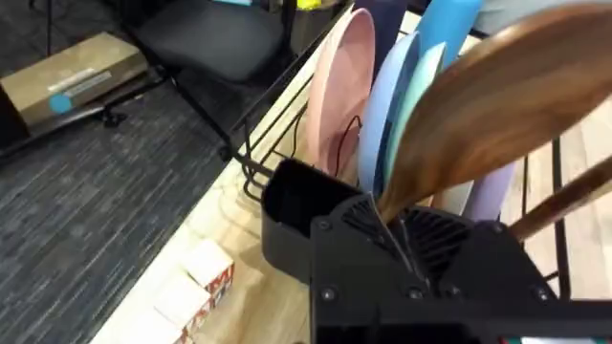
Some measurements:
Input: What's the camera depth reading for the black utensil cup at column 297, row 206?
a: 28 cm
b: 89 cm
c: 50 cm
Output: a: 28 cm
Input: Which sits further from the lens, the point at column 229, row 34 or the point at column 147, row 311?
a: the point at column 147, row 311
b: the point at column 229, row 34
Output: b: the point at column 229, row 34
Input: i need the depth for the point at column 125, row 215
a: 122 cm
b: 254 cm
c: 1101 cm
d: 529 cm
Output: a: 122 cm
Input: Can you tell if the point at column 326, row 155 is more than 90 cm away from the camera?
a: Yes
b: No
Output: b: No
Input: Of the point at column 63, row 277 and the point at column 128, row 188, which sits deeper in the scene?
a: the point at column 128, row 188
b: the point at column 63, row 277
Output: a: the point at column 128, row 188
Input: Compute the depth of the point at column 48, row 276 in camera coordinates.
a: 106 cm
b: 29 cm
c: 55 cm
d: 203 cm
Output: a: 106 cm
Input: Kindly provide the distance between the black utensil cup at column 297, row 206 and the point at column 128, row 188.
a: 175 cm
b: 82 cm
c: 120 cm
Output: c: 120 cm
Input: What's the as-the-crow-flies distance from the point at column 48, row 276 to the point at column 125, row 215?
a: 14 cm
b: 56 cm
c: 7 cm
d: 28 cm
Output: d: 28 cm
